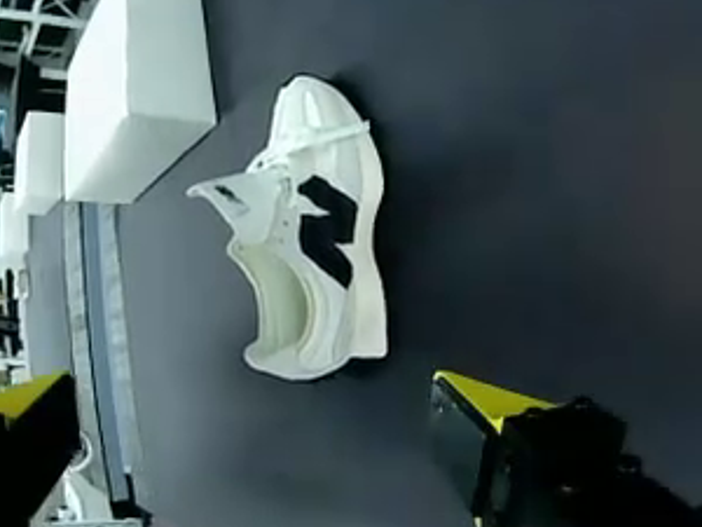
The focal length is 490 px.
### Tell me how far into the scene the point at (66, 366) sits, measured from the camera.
About 145.2 centimetres.

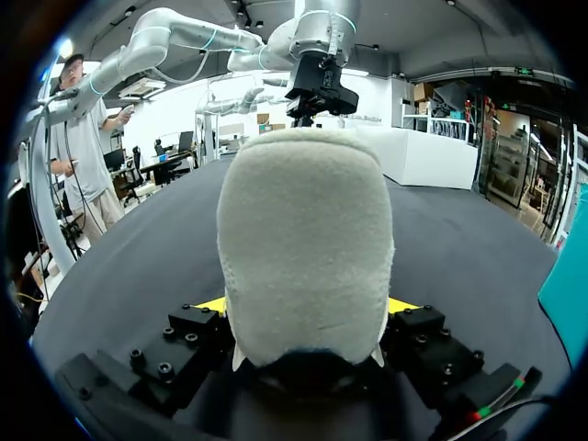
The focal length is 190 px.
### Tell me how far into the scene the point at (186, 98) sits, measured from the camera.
About 339.5 centimetres.

